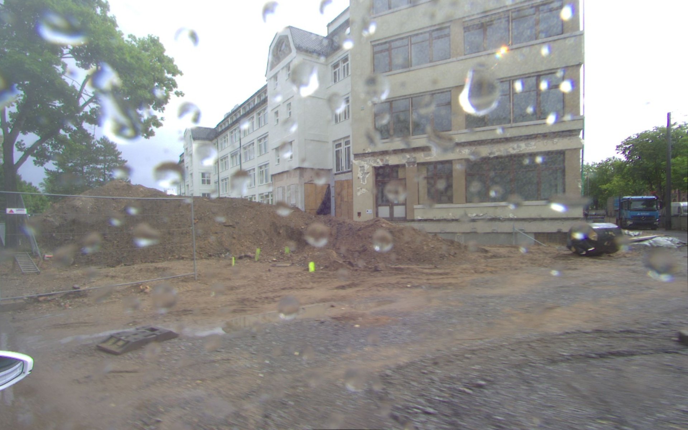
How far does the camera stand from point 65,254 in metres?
13.8

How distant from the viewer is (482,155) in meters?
20.4

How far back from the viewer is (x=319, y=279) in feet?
27.8

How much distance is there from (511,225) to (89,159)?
6970 centimetres

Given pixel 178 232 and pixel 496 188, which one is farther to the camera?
pixel 496 188

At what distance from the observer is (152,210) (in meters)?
14.7

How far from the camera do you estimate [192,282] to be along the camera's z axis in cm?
836

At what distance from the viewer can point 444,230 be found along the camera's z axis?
21.6 metres

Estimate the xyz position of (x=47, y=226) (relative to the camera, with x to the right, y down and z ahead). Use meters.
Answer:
(-13.92, 0.22, 16.51)

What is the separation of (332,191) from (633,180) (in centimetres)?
3923

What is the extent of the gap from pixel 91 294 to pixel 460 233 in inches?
735

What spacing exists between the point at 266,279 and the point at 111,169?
68.9 m

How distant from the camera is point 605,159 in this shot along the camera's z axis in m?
70.5

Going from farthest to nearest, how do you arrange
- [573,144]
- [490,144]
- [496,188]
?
[496,188], [490,144], [573,144]

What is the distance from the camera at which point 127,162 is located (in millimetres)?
66952

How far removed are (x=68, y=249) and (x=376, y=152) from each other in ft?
56.2

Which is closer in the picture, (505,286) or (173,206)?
(505,286)

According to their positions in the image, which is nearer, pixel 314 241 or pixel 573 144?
pixel 314 241

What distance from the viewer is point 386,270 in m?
9.81

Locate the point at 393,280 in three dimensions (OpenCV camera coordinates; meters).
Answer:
(1.12, 1.31, 8.11)

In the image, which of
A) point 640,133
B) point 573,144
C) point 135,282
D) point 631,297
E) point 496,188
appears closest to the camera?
point 631,297

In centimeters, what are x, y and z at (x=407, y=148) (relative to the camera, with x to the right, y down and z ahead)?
(403, -451, 2245)

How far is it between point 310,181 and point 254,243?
22429mm
